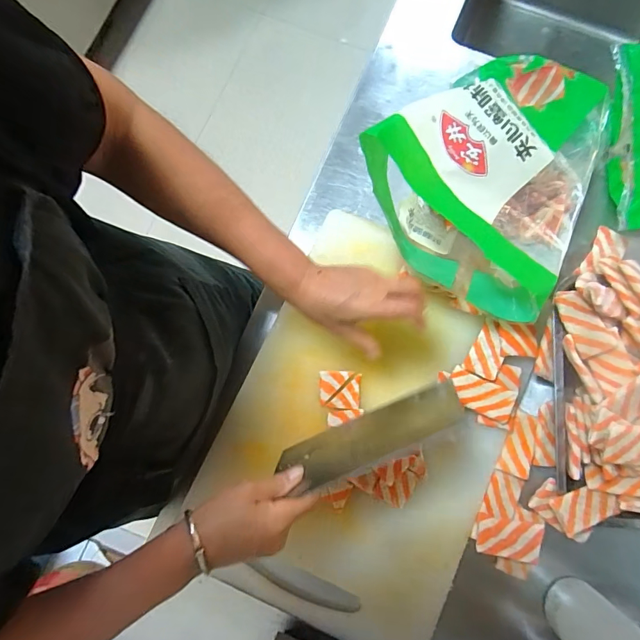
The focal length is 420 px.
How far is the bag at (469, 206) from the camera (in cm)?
50.1
